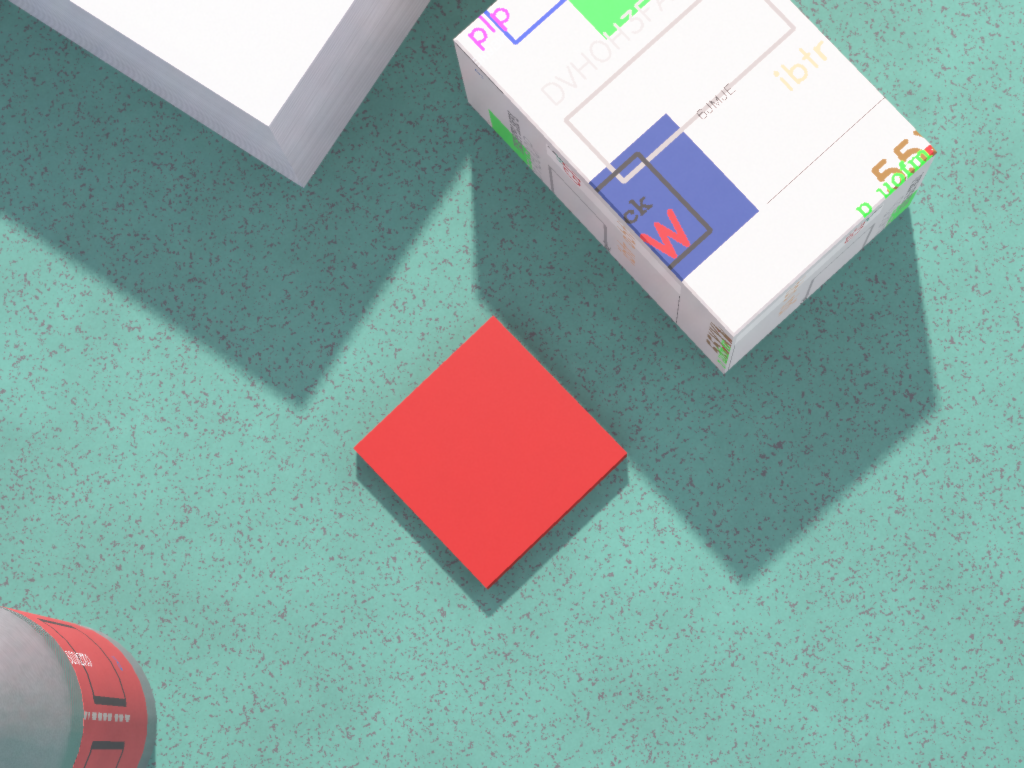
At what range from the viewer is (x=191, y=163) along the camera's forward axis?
0.750 m

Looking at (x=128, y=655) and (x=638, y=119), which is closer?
(x=638, y=119)

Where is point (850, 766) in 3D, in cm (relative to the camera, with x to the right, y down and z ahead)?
(10.1, 11.4, 71.2)

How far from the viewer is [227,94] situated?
675 millimetres

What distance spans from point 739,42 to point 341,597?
20.6cm

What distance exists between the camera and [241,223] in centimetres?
74.6

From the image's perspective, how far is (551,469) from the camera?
721mm

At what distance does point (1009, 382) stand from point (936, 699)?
0.325 ft

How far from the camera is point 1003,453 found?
0.724 metres

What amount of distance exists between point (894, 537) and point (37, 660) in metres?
0.264

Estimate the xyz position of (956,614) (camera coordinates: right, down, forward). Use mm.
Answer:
(134, 69, 718)

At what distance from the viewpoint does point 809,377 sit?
0.731 metres

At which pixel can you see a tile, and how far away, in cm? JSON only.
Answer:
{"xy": [490, 452], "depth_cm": 72.3}

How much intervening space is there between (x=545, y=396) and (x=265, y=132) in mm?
117

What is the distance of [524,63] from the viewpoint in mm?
680

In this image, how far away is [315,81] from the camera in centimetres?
69.0

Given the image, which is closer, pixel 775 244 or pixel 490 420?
pixel 775 244

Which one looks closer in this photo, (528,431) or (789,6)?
(789,6)
